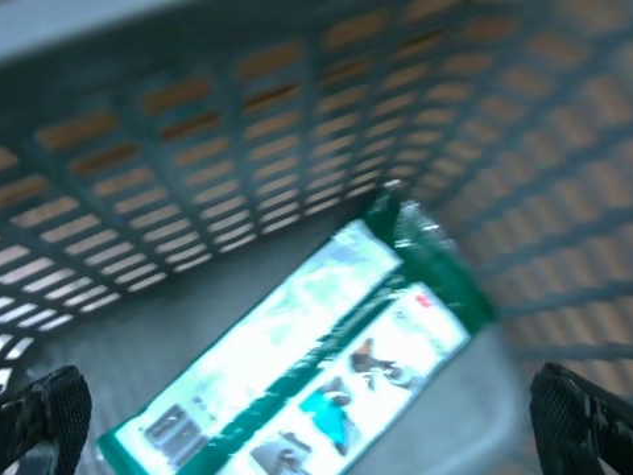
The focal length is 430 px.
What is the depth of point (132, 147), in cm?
17.1
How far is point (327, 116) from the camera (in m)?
0.217
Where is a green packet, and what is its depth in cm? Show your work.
Pixel: (288, 397)
Edges: (247, 314), (364, 449)
Span in pixels = √((364 - 247)² + (449 - 314)²) = 179 px
True span ≈ 13.4 cm
Depth = focal length × true span / span in pixels = 430 × 13.4 / 179 = 32.2 cm
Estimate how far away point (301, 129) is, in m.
0.218
